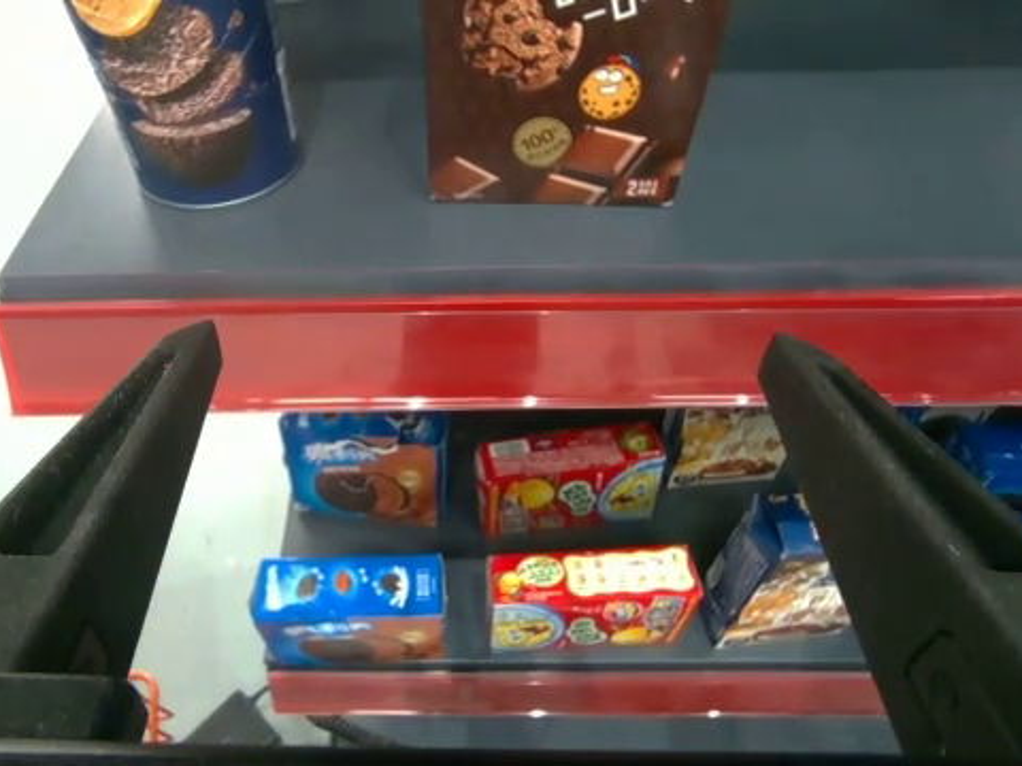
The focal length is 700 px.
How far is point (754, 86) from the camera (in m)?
0.295
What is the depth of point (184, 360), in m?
0.112
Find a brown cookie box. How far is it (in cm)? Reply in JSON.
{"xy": [541, 141], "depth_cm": 22.3}
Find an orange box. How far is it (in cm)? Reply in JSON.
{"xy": [584, 596], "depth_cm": 46.0}
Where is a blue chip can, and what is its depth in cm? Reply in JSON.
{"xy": [186, 54], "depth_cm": 21.0}
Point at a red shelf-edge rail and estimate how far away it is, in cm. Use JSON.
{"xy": [995, 347], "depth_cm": 22.6}
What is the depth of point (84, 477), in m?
0.090
